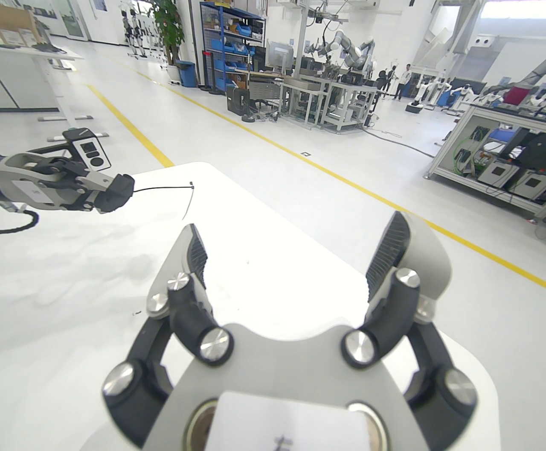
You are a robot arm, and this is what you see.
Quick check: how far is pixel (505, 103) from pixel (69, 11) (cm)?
1047.5 centimeters

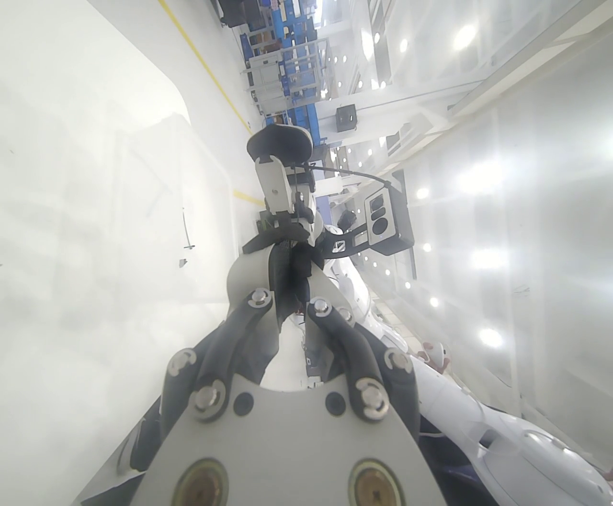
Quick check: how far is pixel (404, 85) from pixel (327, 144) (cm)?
263.0 centimeters

